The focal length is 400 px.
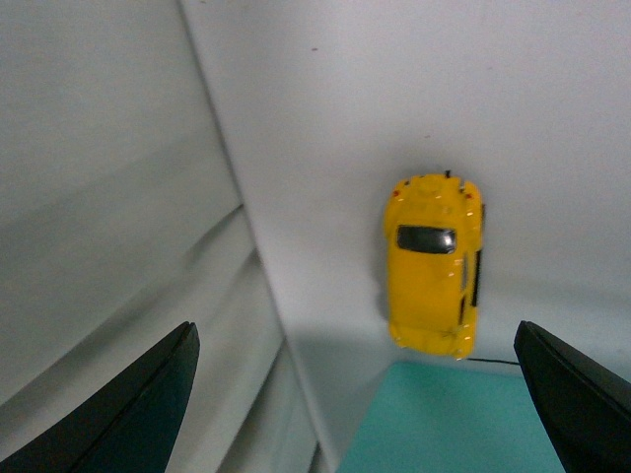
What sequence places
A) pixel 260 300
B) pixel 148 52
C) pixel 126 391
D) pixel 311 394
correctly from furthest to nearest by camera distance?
pixel 311 394 > pixel 260 300 > pixel 148 52 > pixel 126 391

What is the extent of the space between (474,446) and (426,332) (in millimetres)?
60

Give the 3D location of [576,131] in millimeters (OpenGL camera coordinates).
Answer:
(111, 47, -166)

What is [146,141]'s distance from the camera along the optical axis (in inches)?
6.88

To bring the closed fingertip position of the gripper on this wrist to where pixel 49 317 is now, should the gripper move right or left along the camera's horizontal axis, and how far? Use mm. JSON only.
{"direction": "left", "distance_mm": 96}

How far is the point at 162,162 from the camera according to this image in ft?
0.608

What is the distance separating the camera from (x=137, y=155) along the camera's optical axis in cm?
16.9

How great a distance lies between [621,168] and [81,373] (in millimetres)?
235

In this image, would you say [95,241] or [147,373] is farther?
[95,241]

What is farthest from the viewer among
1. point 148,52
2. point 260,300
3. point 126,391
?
point 260,300

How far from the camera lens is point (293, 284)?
0.281 m

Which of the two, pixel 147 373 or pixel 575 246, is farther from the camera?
pixel 575 246

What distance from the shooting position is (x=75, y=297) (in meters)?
0.137

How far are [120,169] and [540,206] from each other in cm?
18.9

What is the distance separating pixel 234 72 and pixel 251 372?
0.185 meters

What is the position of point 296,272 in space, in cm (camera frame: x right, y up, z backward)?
(-1.3, -2.1, -27.4)

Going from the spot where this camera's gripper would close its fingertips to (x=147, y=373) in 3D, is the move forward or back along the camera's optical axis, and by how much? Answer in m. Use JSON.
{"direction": "back", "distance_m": 0.024}

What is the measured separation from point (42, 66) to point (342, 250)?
172 mm

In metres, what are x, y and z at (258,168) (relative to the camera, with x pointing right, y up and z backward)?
(-0.035, 0.046, -0.242)

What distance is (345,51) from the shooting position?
0.616 feet

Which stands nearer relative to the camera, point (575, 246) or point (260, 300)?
point (575, 246)

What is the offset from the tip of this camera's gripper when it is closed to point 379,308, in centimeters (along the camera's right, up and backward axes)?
(3.3, -2.2, -15.6)

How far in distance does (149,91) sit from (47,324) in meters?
0.109

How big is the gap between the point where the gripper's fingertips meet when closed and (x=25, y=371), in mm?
101

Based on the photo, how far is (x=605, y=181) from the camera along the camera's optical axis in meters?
0.170

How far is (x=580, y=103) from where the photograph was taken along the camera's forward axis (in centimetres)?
16.1

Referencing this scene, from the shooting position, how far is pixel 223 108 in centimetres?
23.1
